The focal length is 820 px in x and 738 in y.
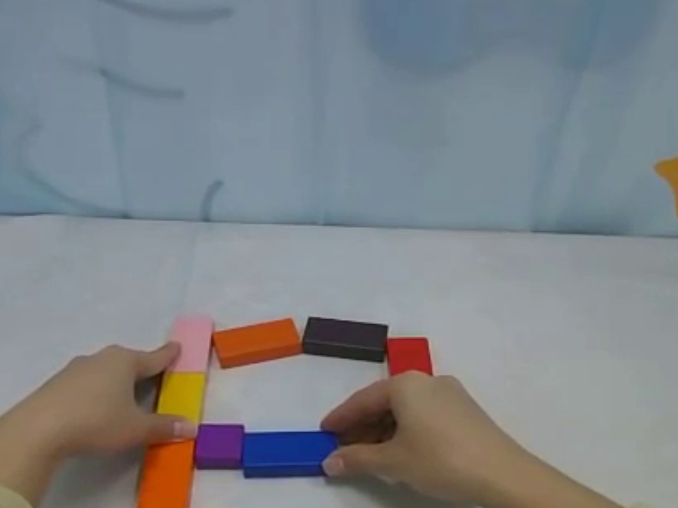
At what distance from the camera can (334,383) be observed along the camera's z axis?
561 mm

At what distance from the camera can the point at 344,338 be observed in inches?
23.51

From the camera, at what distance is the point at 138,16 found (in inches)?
23.26

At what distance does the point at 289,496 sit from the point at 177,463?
0.244 feet

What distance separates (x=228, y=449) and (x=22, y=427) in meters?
0.146

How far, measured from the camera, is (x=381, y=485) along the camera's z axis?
49.6 cm

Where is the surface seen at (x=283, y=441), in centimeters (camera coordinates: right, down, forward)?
(-3.6, 13.7, 52.0)

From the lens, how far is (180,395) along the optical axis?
0.553 meters

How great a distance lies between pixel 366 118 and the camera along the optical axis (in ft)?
2.112

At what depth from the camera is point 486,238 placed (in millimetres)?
698

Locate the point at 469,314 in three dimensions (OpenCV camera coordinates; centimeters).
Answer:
(9.7, 5.2, 61.3)

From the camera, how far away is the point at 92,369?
1.556 feet

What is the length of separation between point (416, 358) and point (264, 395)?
11.2cm

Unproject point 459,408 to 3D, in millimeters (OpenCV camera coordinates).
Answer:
(68, 98, 453)

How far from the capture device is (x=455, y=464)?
424 millimetres
